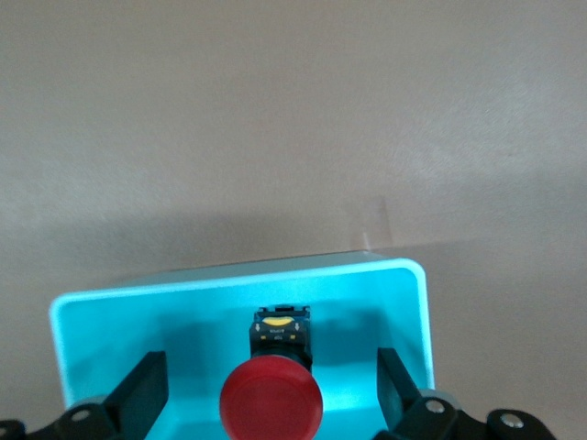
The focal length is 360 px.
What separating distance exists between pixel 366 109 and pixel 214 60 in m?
0.088

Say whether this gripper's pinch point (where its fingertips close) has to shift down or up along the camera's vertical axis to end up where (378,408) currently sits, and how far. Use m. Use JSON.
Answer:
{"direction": "down", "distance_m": 0.043}

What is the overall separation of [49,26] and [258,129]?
0.129 m

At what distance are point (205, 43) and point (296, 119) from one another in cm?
6.5

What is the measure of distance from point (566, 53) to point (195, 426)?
0.290m

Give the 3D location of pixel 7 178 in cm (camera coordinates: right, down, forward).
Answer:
(-16.6, -2.6, 20.3)

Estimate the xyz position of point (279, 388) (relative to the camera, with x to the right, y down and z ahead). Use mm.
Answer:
(-6, 57, 122)

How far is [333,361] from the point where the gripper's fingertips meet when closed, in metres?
0.052

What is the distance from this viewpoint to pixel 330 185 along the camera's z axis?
0.646ft

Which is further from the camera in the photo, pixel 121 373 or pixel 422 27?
pixel 422 27

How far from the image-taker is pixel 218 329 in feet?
0.663

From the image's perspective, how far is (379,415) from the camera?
0.196 metres

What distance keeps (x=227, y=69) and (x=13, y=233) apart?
0.512 ft

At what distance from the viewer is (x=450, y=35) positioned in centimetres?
18.9

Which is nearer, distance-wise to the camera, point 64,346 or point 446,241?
point 64,346

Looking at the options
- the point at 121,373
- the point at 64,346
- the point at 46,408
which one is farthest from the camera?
the point at 46,408

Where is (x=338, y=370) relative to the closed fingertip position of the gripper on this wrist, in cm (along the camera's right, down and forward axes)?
(3.5, 2.2, 3.8)

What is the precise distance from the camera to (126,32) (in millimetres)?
195

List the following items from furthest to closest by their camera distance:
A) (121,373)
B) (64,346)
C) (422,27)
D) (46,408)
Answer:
(46,408) → (422,27) → (121,373) → (64,346)

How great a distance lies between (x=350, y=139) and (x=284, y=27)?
0.070 meters

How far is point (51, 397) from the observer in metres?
0.212

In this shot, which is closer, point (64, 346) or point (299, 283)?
point (64, 346)

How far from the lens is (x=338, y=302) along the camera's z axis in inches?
7.82

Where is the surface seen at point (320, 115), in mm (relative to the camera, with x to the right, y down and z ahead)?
(13, -60, 194)

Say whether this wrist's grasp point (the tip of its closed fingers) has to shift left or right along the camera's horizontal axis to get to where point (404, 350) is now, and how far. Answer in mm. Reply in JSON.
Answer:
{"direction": "right", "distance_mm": 58}

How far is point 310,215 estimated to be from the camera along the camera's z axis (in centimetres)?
19.8

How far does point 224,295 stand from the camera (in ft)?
0.657
